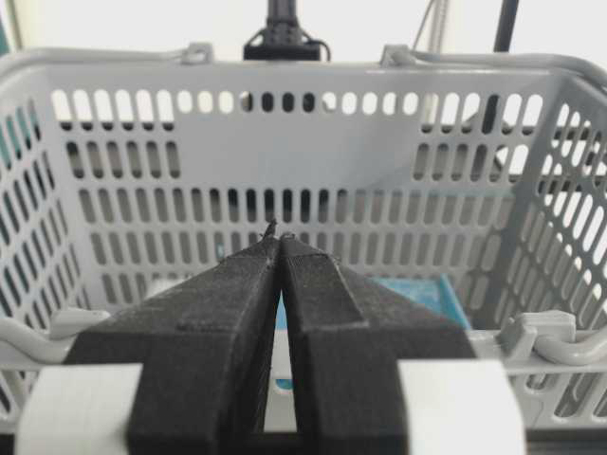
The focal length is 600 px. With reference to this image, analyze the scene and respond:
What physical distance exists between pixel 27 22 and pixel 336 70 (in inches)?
32.40

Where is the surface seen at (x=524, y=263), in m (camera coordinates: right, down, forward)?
(0.201, 0.035, 0.522)

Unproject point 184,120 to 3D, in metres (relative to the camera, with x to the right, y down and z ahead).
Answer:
(-0.083, -0.079, 0.463)

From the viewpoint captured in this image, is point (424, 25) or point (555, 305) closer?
point (555, 305)

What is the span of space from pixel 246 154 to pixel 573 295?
0.269 m

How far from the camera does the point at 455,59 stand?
434 mm

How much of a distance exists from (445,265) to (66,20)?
0.817 meters

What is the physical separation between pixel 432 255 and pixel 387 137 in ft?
0.455

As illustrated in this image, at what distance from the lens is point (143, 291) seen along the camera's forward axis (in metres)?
0.575

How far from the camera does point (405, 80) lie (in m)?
0.433

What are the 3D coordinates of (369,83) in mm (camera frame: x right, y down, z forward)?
(56, -101, 436)

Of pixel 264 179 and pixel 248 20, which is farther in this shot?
pixel 248 20

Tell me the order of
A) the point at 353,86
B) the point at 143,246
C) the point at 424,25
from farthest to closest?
the point at 424,25 > the point at 143,246 > the point at 353,86

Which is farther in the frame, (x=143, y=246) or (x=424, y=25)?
(x=424, y=25)

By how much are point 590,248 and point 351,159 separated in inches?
7.46

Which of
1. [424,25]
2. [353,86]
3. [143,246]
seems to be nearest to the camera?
[353,86]

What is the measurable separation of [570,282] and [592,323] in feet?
0.141

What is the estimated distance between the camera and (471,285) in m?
0.578

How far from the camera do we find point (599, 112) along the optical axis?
15.36 inches

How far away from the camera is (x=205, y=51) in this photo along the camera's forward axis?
1.423 feet

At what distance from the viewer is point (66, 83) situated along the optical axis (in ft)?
1.410

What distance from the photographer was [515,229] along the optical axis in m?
0.535

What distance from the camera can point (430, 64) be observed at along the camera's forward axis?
0.436 meters
